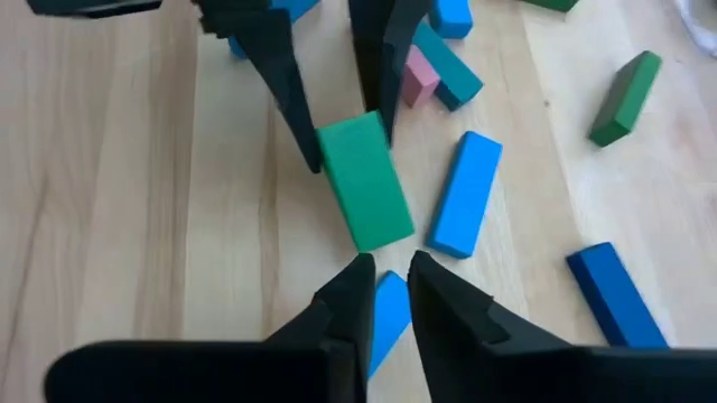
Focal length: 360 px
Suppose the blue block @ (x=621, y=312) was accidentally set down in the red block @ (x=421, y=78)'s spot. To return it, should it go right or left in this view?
right

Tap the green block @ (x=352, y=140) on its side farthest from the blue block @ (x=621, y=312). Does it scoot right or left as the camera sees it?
right

